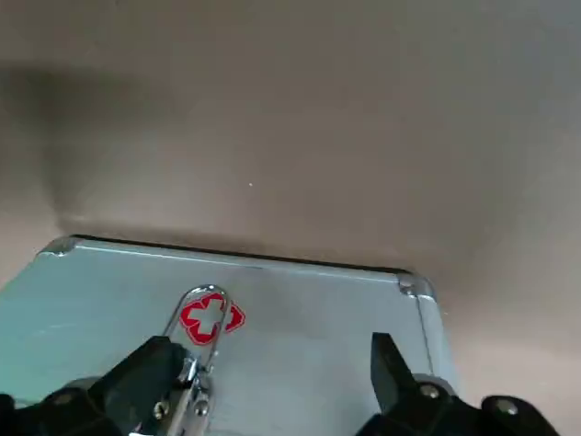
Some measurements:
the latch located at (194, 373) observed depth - 14.3 cm
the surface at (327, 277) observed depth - 20.6 cm
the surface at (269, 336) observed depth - 17.2 cm
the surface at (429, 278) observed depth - 21.7 cm
